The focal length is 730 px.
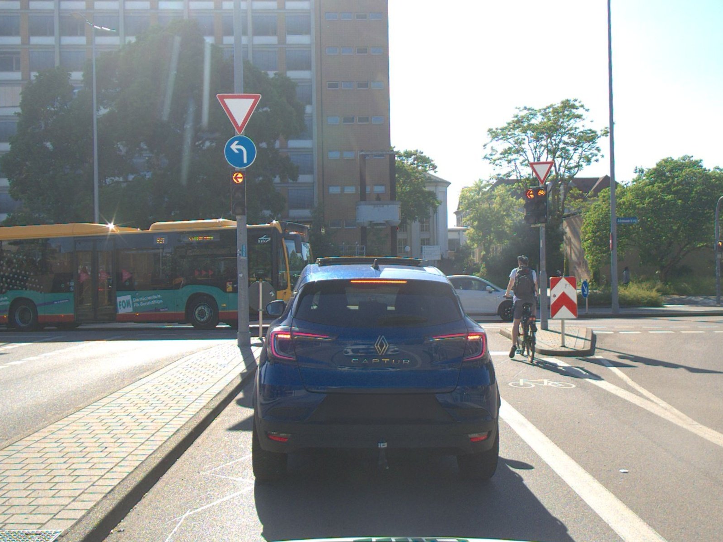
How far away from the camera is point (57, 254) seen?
23.3 m

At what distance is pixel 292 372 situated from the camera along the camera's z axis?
488cm

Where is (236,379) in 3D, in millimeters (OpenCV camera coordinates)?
(-1634, 1347, 9552)

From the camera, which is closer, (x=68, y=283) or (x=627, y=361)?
(x=627, y=361)

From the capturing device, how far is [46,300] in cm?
2246

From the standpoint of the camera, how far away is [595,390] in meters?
9.36

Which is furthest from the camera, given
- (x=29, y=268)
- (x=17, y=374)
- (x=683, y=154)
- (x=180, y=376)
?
(x=683, y=154)

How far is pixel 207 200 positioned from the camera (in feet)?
174

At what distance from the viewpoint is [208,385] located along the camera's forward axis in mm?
8977

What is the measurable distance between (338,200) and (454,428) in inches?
2960

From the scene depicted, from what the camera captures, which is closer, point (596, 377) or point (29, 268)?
point (596, 377)

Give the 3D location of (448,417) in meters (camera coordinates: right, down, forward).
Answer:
(0.58, 0.92, 4.84)

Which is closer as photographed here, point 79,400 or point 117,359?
point 79,400

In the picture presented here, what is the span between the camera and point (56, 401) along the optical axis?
881 cm

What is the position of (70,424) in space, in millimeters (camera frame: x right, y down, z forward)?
(-2649, 1331, 6699)

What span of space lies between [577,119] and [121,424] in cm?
6866

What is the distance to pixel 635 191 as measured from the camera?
43.7 metres

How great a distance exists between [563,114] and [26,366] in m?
60.2

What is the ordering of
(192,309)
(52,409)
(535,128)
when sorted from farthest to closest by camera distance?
1. (535,128)
2. (192,309)
3. (52,409)

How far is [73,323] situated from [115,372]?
1508 cm

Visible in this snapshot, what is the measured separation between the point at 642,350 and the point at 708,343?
1937 mm

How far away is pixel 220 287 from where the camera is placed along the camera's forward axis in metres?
21.0

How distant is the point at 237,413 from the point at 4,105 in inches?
3215
